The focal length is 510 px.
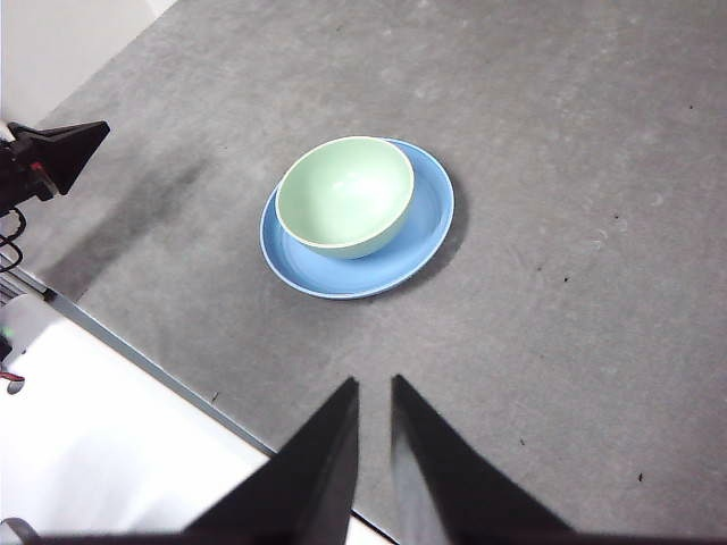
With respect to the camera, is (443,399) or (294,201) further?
(294,201)

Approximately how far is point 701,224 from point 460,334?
0.233 metres

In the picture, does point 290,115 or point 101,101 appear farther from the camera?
point 101,101

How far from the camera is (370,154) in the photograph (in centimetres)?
51.4

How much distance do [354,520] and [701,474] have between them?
24.7 centimetres

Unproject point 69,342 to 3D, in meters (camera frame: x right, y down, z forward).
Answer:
(-0.312, 0.074, 0.531)

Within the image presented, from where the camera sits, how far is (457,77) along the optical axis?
616 mm

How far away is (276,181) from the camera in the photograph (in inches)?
23.34

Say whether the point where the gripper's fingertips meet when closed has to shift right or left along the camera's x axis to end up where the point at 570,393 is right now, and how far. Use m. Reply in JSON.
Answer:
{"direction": "right", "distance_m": 0.153}

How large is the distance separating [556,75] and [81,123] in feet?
2.098

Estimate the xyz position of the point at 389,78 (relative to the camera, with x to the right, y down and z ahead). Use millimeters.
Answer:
(21, -241, 643)

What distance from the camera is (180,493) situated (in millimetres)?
425

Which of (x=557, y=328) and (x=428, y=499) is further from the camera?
(x=557, y=328)

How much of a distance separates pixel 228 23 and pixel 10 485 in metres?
0.670

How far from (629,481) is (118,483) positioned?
40.7 cm

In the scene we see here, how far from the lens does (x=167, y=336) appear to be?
1.674 feet

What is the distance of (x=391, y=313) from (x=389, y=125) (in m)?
0.248

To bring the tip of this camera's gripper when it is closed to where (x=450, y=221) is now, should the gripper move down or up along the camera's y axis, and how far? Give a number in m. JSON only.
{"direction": "up", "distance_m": 0.077}

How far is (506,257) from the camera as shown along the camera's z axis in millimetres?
474

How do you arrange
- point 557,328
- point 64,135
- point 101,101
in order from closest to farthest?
point 557,328 → point 64,135 → point 101,101

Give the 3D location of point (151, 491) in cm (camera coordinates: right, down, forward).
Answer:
(-18.5, 18.5, 43.1)

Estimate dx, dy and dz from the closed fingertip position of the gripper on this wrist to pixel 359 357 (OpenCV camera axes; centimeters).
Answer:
(-1.3, 4.7, 33.0)

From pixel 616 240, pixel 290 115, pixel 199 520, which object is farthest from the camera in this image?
pixel 290 115

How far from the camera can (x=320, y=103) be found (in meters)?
0.647

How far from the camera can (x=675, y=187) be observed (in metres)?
0.474

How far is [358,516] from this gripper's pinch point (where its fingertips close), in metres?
0.308

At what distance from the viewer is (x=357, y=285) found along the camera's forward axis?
0.481 metres
